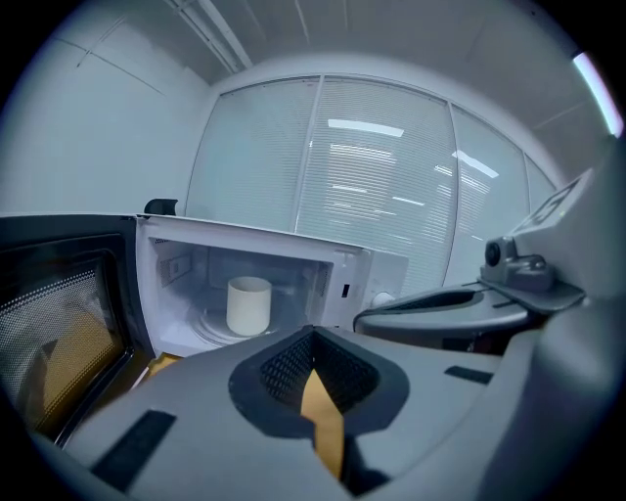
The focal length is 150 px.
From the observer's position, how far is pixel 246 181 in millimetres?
1023

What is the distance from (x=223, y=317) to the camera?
27.9 centimetres

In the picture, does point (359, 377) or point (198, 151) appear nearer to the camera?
point (359, 377)

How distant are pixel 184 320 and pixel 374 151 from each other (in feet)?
4.072

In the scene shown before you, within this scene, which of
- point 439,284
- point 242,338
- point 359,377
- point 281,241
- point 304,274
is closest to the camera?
point 359,377

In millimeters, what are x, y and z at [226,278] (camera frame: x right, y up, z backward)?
(-280, -88, -437)

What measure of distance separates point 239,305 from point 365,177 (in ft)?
3.247

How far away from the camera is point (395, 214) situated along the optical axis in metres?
0.867

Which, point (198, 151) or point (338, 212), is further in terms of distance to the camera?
point (198, 151)

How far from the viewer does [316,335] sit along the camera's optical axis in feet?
0.322

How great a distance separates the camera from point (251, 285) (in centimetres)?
29.9

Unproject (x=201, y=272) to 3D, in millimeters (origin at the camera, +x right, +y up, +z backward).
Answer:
(-334, -64, -383)

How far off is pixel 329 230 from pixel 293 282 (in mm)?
553

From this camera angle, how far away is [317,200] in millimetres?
942

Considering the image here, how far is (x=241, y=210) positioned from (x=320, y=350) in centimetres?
117.0

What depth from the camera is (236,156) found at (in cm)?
102.3

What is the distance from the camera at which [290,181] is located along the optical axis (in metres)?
0.963

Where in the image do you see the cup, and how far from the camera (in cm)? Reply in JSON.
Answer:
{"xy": [248, 305], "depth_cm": 23.6}
